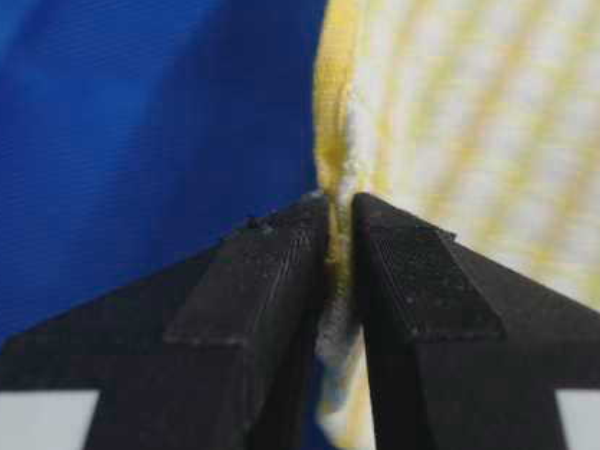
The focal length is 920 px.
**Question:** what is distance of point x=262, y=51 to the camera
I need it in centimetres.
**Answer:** 20.9

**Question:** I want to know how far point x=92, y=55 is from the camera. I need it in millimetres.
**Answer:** 209

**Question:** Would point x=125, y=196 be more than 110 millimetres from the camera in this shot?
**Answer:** yes

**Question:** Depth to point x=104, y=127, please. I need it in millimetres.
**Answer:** 204

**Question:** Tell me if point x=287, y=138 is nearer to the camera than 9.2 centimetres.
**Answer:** no

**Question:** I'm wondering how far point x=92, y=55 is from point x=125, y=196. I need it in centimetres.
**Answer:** 3.5

